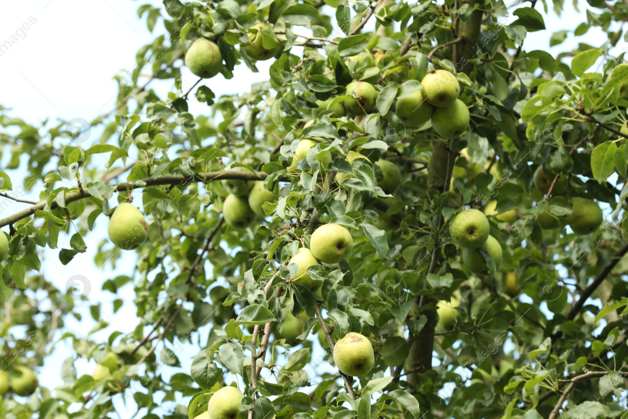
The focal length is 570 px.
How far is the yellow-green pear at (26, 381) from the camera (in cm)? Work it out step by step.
Endpoints: (23, 366), (23, 396)
Physical size ≈ 20.7 cm
Size in the image = 396 - 366 = 30 px
Depth = focal length · physical size / size in the image = 570 · 20.7 / 30 = 393.3 cm
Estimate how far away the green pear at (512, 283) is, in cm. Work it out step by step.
Endpoints: (508, 271), (513, 296)
Physical size ≈ 15.3 cm
Size in the image = √((513 - 508)² + (296 - 271)²) = 25 px
Depth = focal length · physical size / size in the image = 570 · 15.3 / 25 = 348.8 cm
